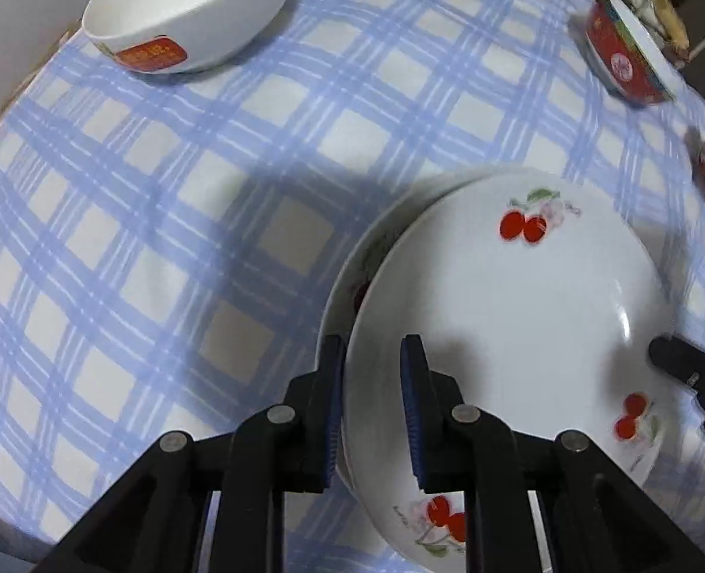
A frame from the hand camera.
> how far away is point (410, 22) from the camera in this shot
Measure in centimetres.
around 18.6 cm
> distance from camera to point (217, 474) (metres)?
around 0.068 m
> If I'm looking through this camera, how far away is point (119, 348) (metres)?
around 0.145 m
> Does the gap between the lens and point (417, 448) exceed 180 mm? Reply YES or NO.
NO
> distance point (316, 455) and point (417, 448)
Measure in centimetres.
around 2.2 cm
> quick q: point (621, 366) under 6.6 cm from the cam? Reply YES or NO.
NO
